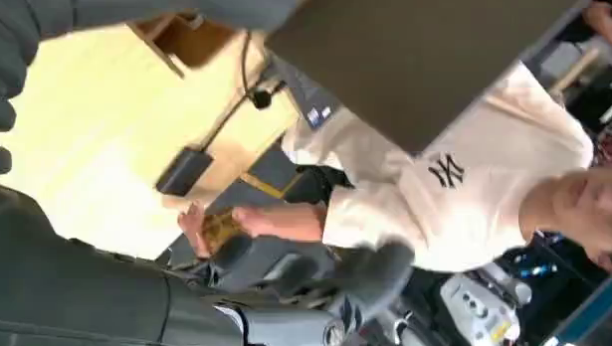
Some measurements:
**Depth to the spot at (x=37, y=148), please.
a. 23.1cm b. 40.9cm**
b

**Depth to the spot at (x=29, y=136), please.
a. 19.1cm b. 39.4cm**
b

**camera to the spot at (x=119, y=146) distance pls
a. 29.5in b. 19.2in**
b

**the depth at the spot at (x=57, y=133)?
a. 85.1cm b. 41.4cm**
b

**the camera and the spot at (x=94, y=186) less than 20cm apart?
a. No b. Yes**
a

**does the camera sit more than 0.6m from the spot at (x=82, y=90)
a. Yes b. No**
b

